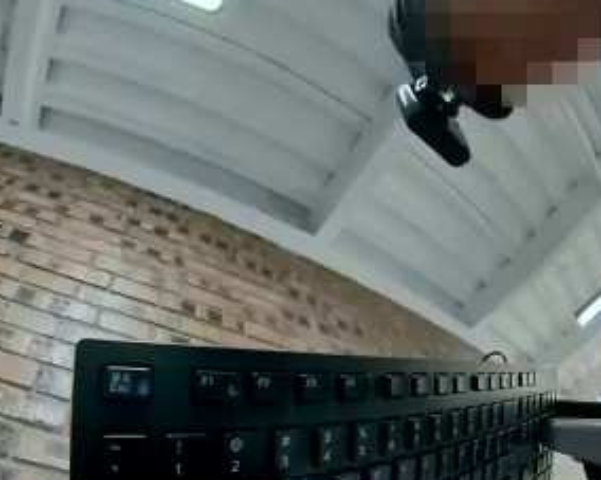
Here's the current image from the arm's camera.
Q1. Measure the point at (96, 64) to the point at (13, 343), straight line. Report lengths in cm. Number only.
A1. 133

Q2. What is the distance between the camera and the point at (176, 132)? Report lengths in cm. Number only.
A2. 146

Q3. If I drew a straight line from the point at (337, 273) to the white panelled ceiling located at (62, 51), how long would it be? Report lengths in cm. Number only.
A3. 156

Q4. How far away from the viewer does the white panelled ceiling located at (62, 51) sit? Report lengths in cm. Number only.
A4. 113

Q5. From where this photo was taken, how far away is the point at (280, 398)? Report lengths in cm. Number only.
A5. 9

Q6. How far into the scene is the point at (96, 64), counting from the camera? Report lengths in cm. Number only.
A6. 121

Q7. How far away from the viewer does the point at (337, 273) sit? Report lengths in cm. Number only.
A7. 147

